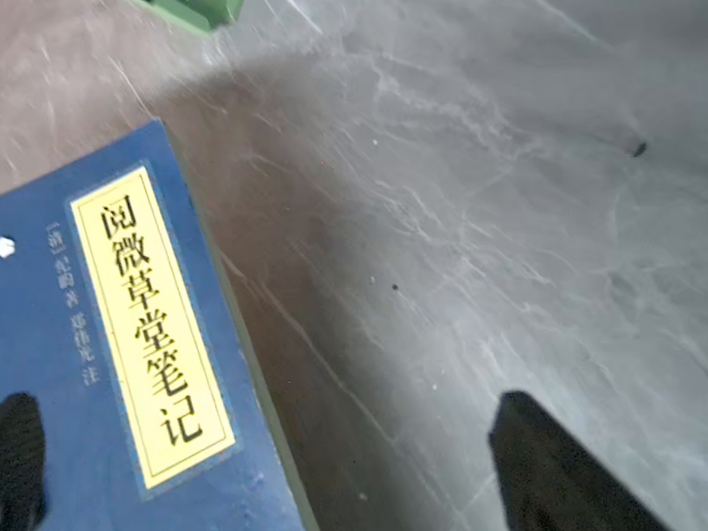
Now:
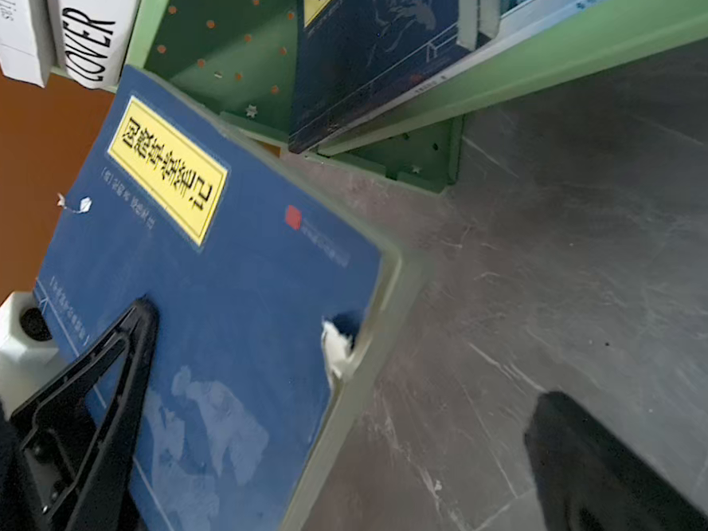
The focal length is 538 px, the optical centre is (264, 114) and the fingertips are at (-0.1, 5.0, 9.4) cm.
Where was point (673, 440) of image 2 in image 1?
[456, 433]
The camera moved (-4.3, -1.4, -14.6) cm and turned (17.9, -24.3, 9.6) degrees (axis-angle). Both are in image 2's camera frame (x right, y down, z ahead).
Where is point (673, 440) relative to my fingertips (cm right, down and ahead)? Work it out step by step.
Same point in image 1: (456, 433)
Lens distortion: small
Corrected for the turn = (456, 433) rotated by (-17.9, 24.3, -9.6) degrees = (1076, 859)
Parallax in y = 859 - 440 = 419 px
Pixels from centre = 859 - 114 = 745 px
Depth = (focal length × move down - pixels from centre × move ahead) / parallax = (538 × (-1.4) - 745 × (-14.6)) / 419 = (-753.2 - (-10877)) / 419 = 10123.8 / 419 = 24.2 cm
Right of the camera ≈ 18.5 cm
Down from the camera ≈ 13.8 cm
Offset = (right, down, depth) - fingertips = (18.5, 13.8, 24.2) - (-0.1, 5.0, 9.4) = (18.6, 8.8, 14.8) cm
Is that point where the fingertips would close? no
